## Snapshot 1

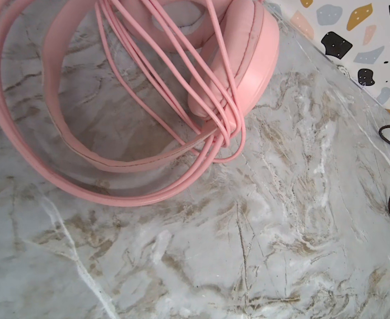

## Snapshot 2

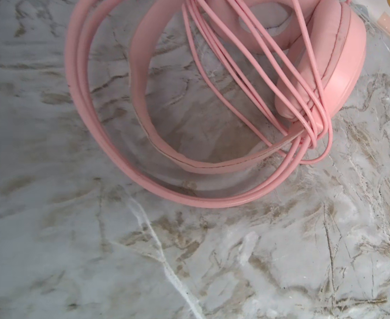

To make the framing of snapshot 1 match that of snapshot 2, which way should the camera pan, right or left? left
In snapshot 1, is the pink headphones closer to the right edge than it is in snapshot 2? no
